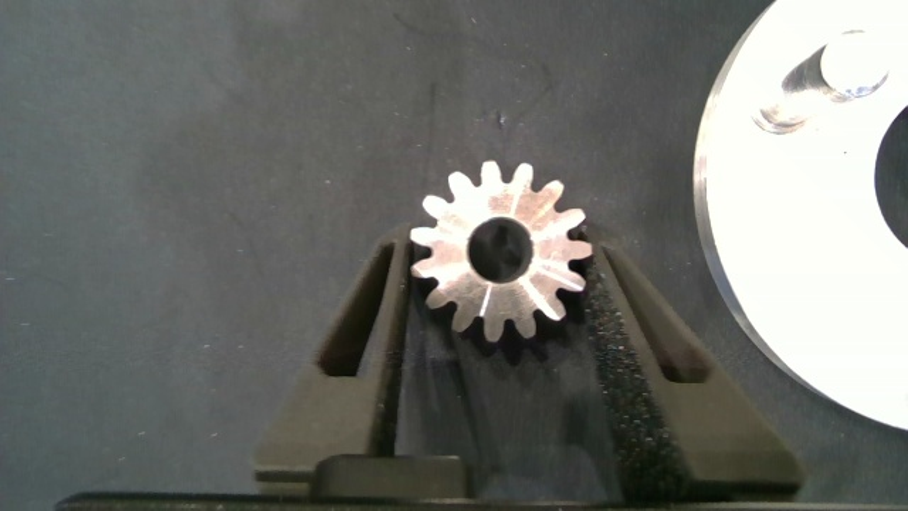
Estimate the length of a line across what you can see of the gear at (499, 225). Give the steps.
Actual size ≈ 4.1 cm
Edge pixels: (497, 164), (504, 326)
Size in the image = √((504 - 497)² + (326 - 164)²) = 162 px
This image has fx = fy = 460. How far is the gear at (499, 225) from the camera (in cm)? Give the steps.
Distance from the camera = focal length · actual size / size in the image = 460 · 4.1 / 162 = 11.6 cm
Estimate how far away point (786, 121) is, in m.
0.12
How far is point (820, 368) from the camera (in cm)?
12.3
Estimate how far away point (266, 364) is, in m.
0.13
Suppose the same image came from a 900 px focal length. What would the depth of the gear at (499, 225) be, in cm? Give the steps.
Distance from the camera = focal length · actual size / size in the image = 900 · 4.1 / 162 = 22.8 cm
